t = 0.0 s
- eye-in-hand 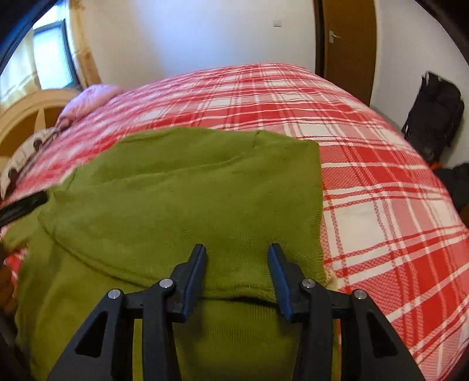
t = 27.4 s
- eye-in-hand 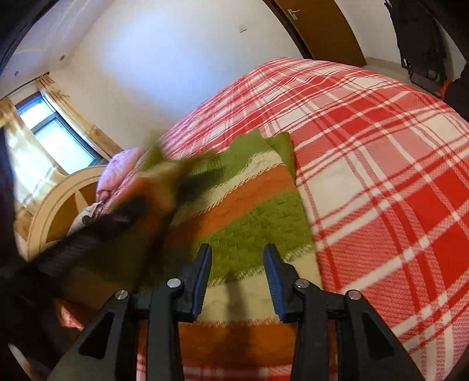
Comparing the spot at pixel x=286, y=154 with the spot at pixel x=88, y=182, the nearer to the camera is the spot at pixel x=286, y=154.
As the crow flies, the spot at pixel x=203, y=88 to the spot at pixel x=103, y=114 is 144.4 centimetres.
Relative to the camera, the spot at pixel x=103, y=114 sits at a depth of 175.3 centimetres.
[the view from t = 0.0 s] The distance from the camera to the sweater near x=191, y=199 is 15.5 centimetres.
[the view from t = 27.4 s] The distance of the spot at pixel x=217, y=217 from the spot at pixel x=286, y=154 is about 9.9 centimetres.
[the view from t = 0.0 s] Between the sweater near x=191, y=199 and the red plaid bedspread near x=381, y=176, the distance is 20.9 centimetres.
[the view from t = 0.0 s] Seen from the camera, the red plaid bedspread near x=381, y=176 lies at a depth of 15.6 centimetres.
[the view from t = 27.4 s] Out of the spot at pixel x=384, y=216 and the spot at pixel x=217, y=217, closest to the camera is the spot at pixel x=384, y=216.
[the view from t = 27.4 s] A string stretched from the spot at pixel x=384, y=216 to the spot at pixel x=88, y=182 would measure 200.1 centimetres.
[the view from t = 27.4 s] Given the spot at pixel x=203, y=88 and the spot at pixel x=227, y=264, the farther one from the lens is the spot at pixel x=203, y=88.
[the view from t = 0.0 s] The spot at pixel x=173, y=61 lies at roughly 150.0 centimetres from the camera.
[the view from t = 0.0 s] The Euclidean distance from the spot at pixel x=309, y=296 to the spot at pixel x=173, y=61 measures 230.1 centimetres.
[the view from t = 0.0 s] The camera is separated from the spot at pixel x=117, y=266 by 11.7 centimetres.
